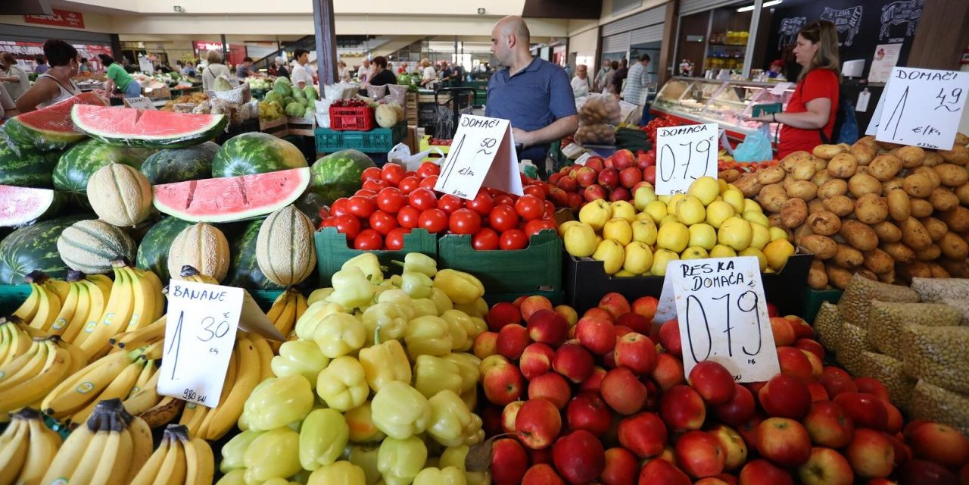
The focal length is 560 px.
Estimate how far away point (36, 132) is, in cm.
154.7
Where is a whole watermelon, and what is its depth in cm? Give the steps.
Location: (90, 164)
Endpoints: (54, 180), (155, 149)
Apparent size = √((155 - 54)² + (180 - 149)²) = 106 px
Actual size ≈ 29.1 cm
Depth = focal length · actual size / apparent size = 560 · 29.1 / 106 = 153.7 cm
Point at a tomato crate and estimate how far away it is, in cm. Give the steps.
Location: (508, 264)
Endpoints: (437, 256), (561, 270)
Apparent size = √((561 - 437)² + (270 - 256)²) = 125 px
Actual size ≈ 28.1 cm
Depth = focal length · actual size / apparent size = 560 · 28.1 / 125 = 125.9 cm
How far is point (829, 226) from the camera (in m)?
1.299
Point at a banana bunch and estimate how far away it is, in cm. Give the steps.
Location: (123, 308)
Endpoints: (85, 354), (154, 273)
Apparent size = √((154 - 85)² + (354 - 273)²) = 106 px
Actual size ≈ 22.0 cm
Depth = focal length · actual size / apparent size = 560 · 22.0 / 106 = 116.2 cm
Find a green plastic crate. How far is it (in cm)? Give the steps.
Location: (343, 252)
Endpoints: (316, 256), (436, 245)
Apparent size = √((436 - 316)² + (256 - 245)²) = 121 px
Actual size ≈ 27.0 cm
Depth = focal length · actual size / apparent size = 560 · 27.0 / 121 = 125.0 cm
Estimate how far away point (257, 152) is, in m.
1.628
